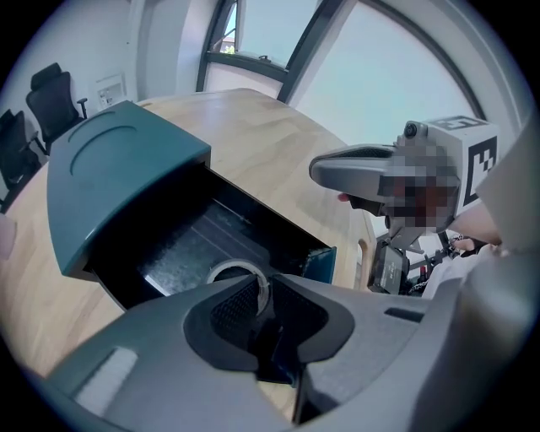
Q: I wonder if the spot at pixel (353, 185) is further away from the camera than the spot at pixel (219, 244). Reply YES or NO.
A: NO
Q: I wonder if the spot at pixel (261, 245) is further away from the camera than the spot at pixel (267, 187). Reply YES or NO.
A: NO
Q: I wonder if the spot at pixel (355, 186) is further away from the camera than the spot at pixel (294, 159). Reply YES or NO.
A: NO
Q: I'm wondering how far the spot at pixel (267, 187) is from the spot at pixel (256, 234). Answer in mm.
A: 89 mm
